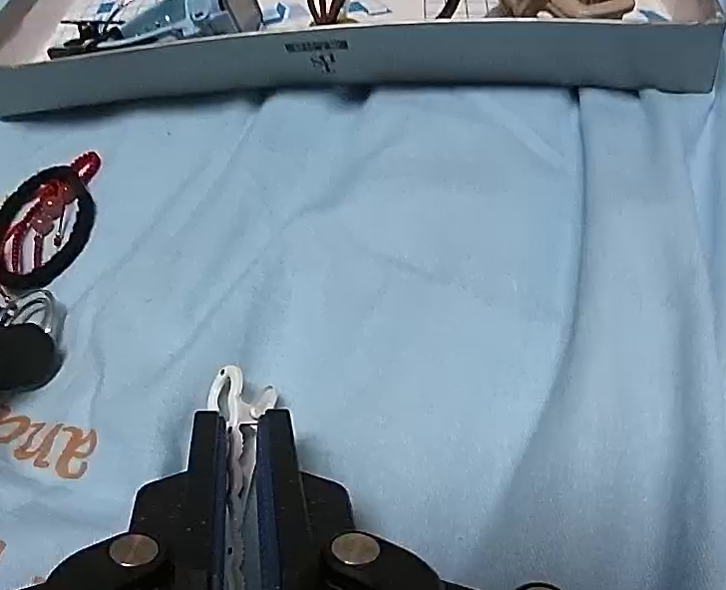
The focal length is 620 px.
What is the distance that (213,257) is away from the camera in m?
0.180

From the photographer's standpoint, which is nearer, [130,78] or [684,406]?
[684,406]

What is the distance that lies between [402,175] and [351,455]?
0.095 metres

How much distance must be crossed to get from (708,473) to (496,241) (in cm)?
8.4

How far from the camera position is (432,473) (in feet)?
0.384

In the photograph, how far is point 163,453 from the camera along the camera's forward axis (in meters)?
0.127

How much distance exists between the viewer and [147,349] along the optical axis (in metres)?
0.153

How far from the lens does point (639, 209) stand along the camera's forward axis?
14.7cm

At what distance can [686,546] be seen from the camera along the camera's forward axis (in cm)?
8.7

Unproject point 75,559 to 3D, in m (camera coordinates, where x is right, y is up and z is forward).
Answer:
(-0.036, -0.036, 0.069)

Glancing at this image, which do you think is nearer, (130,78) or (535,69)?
(535,69)

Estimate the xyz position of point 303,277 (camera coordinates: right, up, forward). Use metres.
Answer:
(-0.016, 0.005, 0.162)

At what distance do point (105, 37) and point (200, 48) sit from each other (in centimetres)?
6.0

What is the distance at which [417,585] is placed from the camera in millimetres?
73

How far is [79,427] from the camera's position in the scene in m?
0.139

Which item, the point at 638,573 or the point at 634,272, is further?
the point at 634,272

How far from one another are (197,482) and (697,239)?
0.406ft
